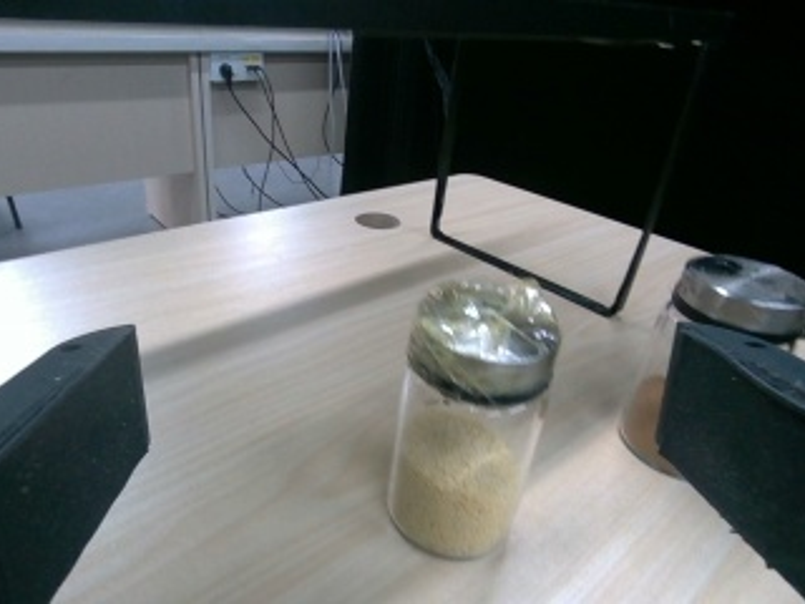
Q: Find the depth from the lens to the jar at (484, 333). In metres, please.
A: 0.195 m
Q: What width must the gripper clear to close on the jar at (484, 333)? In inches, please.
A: 2.1 in
